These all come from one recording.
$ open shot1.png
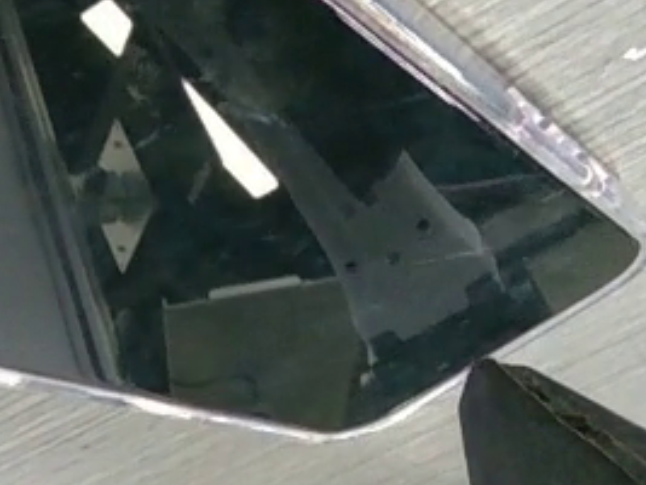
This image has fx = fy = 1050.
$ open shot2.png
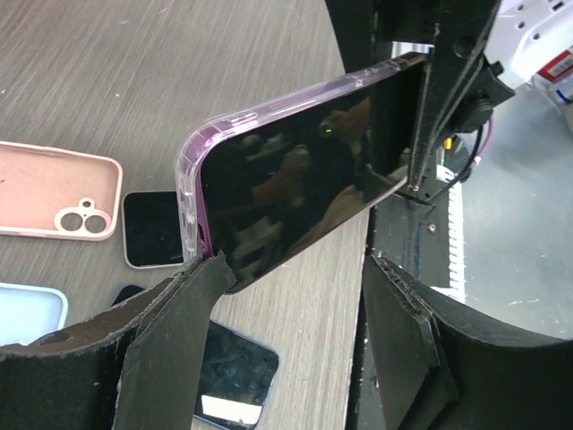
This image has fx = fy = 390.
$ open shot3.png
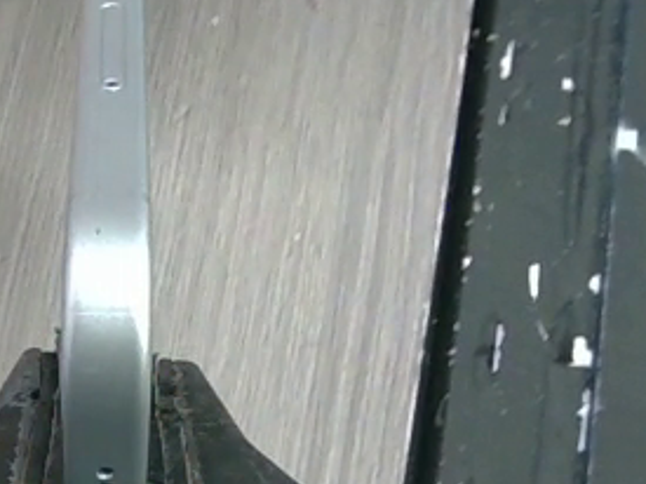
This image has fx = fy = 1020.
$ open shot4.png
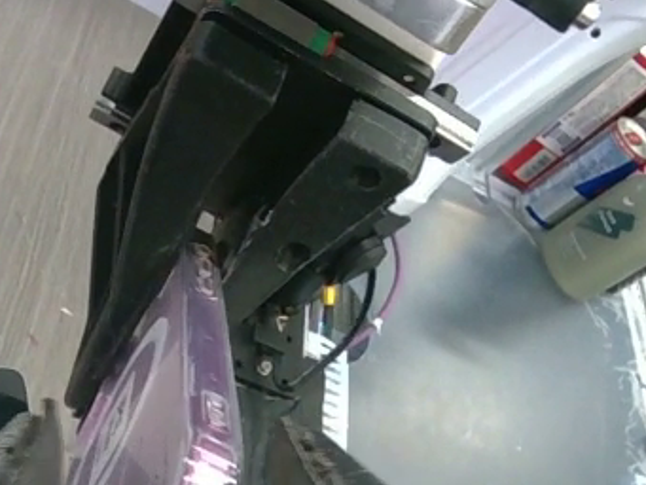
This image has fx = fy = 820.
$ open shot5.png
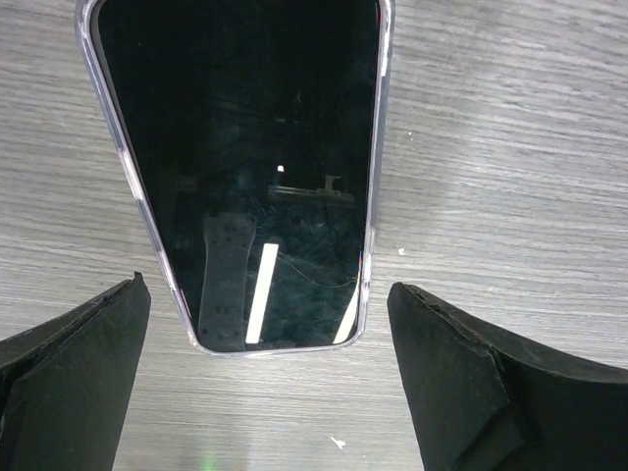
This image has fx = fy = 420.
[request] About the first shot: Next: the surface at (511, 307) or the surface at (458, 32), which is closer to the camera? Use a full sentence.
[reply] Between the surface at (511, 307) and the surface at (458, 32), the one closer to the camera is the surface at (458, 32).
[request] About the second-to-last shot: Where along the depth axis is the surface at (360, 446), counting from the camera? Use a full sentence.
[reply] The camera depth at the surface at (360, 446) is 62.8 centimetres.
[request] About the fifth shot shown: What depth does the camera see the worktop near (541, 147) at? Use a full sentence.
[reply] The camera is separated from the worktop near (541, 147) by 14.1 centimetres.
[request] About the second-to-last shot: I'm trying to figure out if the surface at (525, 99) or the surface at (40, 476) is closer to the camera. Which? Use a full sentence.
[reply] The surface at (525, 99) and the surface at (40, 476) differ in depth, and the closer of them is the surface at (40, 476).
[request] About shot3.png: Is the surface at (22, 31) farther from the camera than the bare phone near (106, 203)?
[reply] Yes
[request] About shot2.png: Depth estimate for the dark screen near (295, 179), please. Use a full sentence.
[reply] In camera coordinates, the dark screen near (295, 179) has a depth of 15.9 centimetres.
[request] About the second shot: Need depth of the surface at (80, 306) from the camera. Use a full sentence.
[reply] Looking through the camera, the surface at (80, 306) is about 30.2 centimetres away.
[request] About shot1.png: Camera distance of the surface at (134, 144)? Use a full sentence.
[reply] Along the camera's viewing axis, the surface at (134, 144) is 11.2 centimetres out.
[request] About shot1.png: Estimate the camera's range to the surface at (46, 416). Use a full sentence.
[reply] The surface at (46, 416) has a depth from the camera of 18.5 centimetres.
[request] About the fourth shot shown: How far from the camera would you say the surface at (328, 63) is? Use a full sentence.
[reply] The surface at (328, 63) is at a depth of 19.2 centimetres.
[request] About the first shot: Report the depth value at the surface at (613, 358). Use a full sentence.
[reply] The depth of the surface at (613, 358) is 27.8 centimetres.
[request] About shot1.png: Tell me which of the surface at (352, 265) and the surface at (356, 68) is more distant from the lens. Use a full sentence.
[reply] From the camera's viewpoint, the farther of the surface at (352, 265) and the surface at (356, 68) is the surface at (352, 265).
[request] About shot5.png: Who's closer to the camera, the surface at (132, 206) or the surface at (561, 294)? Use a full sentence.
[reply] Depth-wise, of the surface at (132, 206) and the surface at (561, 294), the nearer is the surface at (132, 206).
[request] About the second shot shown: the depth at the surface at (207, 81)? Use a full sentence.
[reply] Measured from the camera, the surface at (207, 81) is 42.8 centimetres away.
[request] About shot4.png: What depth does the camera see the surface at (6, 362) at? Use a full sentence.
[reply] The camera is separated from the surface at (6, 362) by 48.7 centimetres.
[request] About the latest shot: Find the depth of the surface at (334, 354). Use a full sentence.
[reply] Seen from the camera, the surface at (334, 354) lies at a depth of 21.7 centimetres.
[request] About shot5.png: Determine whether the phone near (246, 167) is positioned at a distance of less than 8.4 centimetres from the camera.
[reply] No
